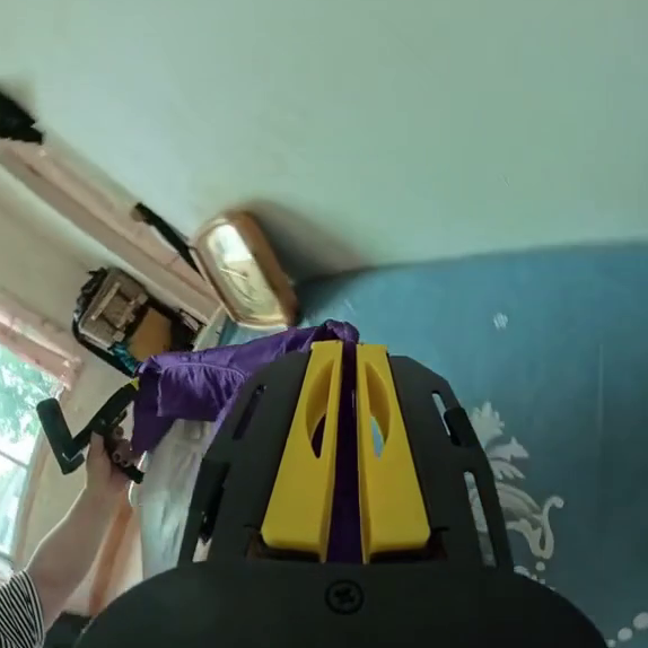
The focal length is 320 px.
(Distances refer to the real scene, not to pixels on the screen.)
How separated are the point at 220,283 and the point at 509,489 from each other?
1101 millimetres

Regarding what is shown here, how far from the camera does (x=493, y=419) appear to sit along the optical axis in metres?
0.40

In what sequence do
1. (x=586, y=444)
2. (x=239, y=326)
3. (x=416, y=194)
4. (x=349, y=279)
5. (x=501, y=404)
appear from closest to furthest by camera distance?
(x=586, y=444) < (x=501, y=404) < (x=416, y=194) < (x=349, y=279) < (x=239, y=326)

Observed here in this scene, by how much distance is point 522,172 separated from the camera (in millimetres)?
421

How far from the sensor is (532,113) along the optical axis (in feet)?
1.10

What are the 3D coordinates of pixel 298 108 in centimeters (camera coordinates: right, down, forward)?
(-5.2, -39.3, 51.2)

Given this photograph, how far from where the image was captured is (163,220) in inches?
45.39

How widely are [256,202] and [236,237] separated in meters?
0.12

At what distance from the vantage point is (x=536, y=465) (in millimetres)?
327

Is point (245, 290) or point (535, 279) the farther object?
point (245, 290)

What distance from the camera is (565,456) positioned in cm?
30.6

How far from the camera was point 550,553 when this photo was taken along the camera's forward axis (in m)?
0.25

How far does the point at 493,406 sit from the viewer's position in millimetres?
415

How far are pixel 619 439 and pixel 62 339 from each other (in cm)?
365.3

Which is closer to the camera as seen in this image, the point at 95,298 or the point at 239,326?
the point at 239,326

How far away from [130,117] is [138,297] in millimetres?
1878

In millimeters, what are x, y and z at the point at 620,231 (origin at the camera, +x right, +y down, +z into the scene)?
(495, -171, 380)

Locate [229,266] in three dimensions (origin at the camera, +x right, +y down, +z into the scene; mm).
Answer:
(-326, -199, 1070)

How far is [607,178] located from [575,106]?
12.7 centimetres

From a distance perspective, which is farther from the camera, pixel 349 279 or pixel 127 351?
pixel 127 351

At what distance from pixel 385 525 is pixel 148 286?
2651 millimetres

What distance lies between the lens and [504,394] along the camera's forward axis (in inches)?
16.28

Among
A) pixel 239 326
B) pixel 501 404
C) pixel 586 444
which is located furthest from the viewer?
pixel 239 326
